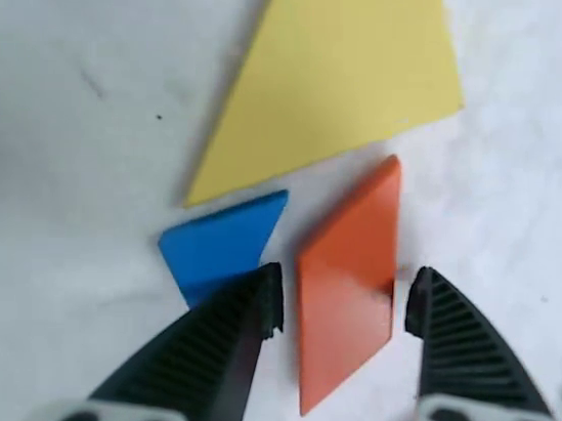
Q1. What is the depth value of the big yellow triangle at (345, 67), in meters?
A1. approx. 0.095m

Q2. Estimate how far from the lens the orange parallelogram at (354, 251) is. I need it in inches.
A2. approx. 4.3in

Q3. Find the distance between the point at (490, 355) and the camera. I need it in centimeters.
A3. approx. 8.6cm

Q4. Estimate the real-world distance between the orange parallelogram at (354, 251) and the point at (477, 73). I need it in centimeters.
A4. approx. 4.9cm

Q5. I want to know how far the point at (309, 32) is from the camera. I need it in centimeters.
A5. approx. 9.3cm

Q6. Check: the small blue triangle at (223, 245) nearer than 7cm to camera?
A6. no

